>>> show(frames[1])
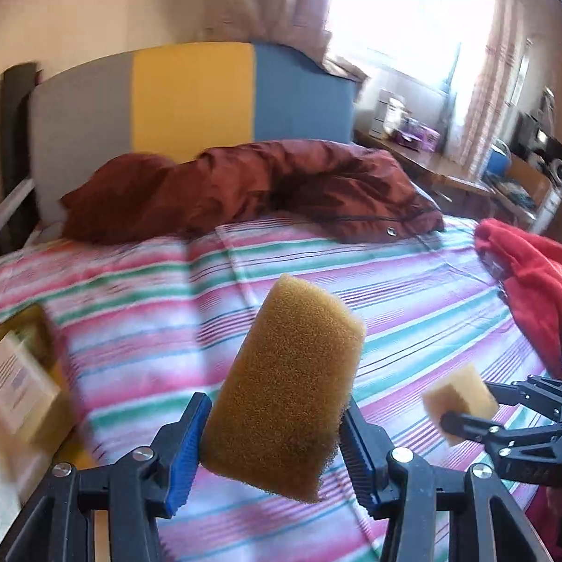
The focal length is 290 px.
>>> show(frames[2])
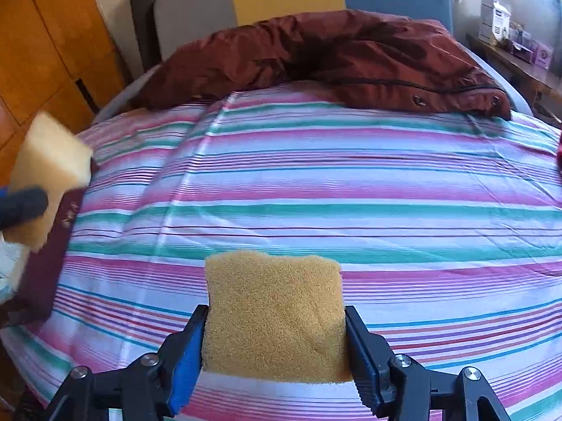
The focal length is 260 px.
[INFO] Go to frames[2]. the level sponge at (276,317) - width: 2 inches
